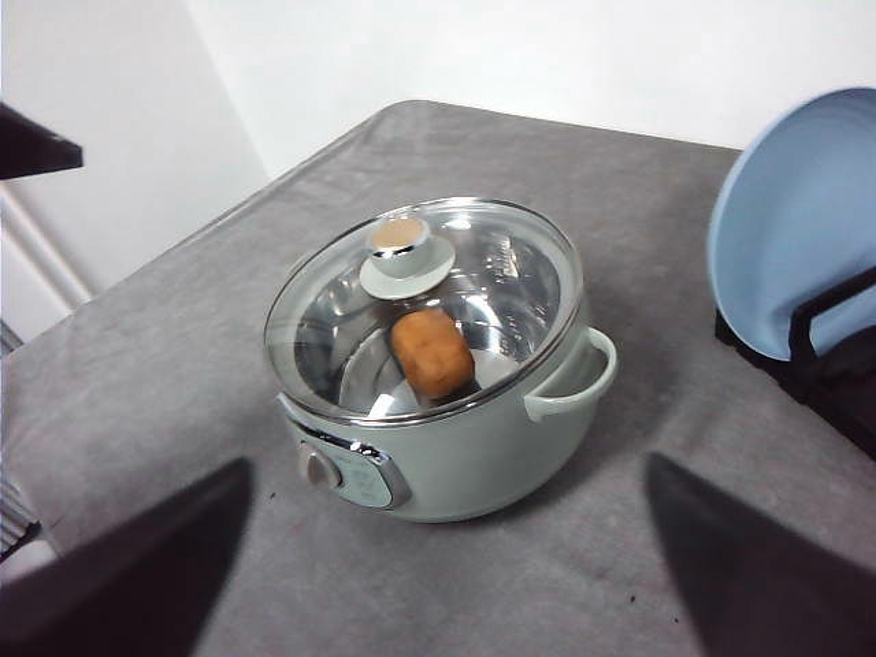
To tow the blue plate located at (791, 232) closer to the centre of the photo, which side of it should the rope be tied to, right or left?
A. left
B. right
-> A
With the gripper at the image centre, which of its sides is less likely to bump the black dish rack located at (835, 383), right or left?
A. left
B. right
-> A
